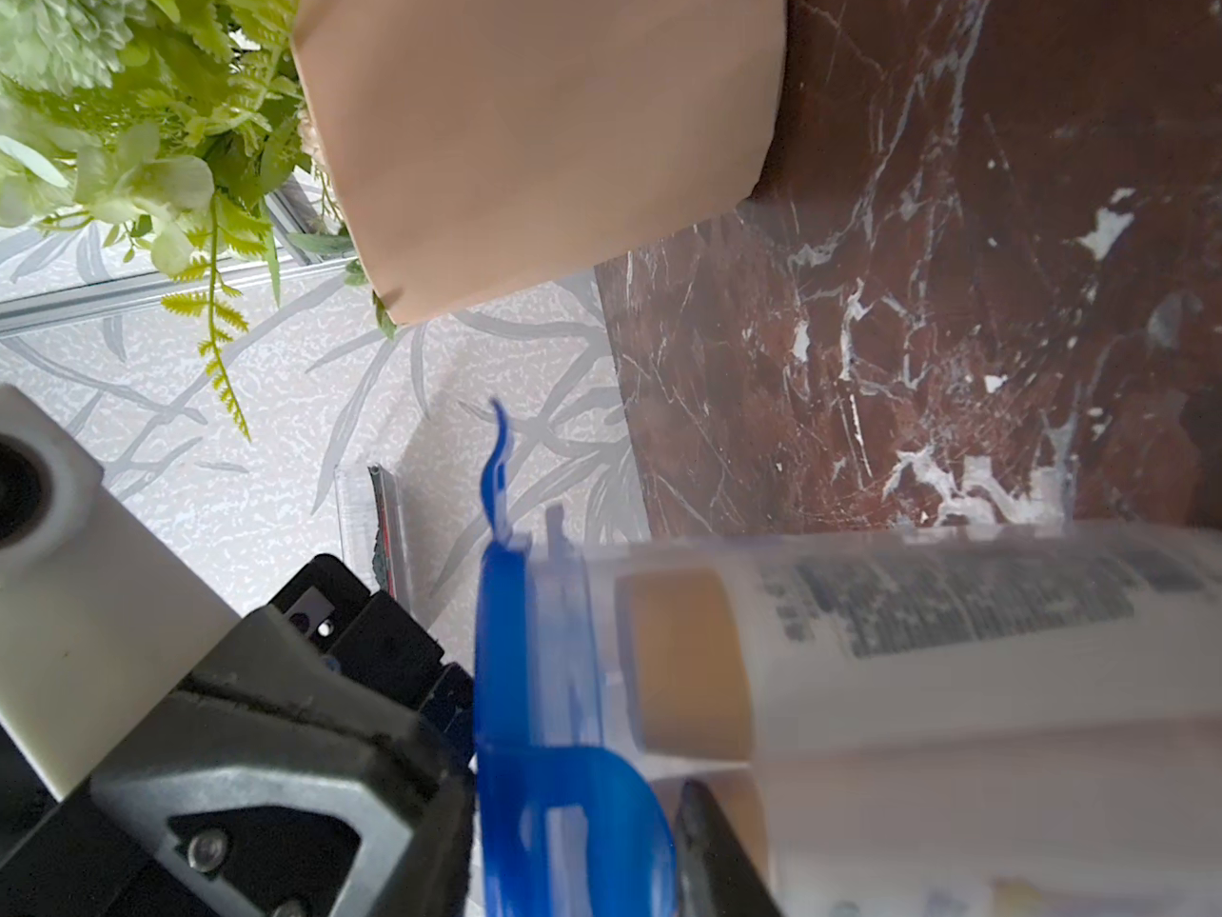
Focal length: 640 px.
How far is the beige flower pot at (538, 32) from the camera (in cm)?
24.5
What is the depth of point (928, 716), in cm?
10.0
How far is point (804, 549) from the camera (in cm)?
11.9
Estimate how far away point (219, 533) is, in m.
0.88
